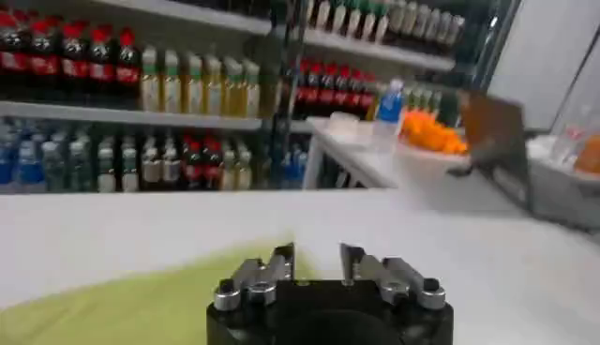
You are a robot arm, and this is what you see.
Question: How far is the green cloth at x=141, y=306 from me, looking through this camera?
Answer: ~290mm

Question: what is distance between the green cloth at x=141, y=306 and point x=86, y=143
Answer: ~1016mm

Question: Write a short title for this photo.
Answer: Robot gripper facing shelves of bottled drinks

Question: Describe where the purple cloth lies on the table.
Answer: The cloth is yellow-green, not purple, and it lies at the lower left of the white table.

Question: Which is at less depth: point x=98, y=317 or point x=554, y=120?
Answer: point x=98, y=317

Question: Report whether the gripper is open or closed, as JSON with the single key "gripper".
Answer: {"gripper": "open"}

